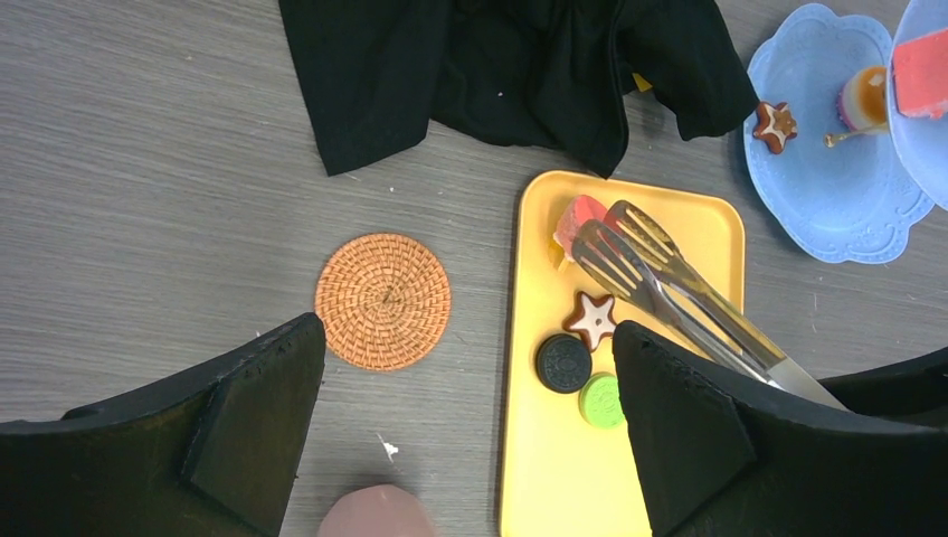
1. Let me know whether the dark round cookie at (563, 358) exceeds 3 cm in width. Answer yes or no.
yes
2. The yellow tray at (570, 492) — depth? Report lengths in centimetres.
38.1 cm
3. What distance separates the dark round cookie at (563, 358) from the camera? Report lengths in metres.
0.373 m
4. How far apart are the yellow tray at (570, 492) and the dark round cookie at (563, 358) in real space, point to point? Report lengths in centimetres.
10.9 cm
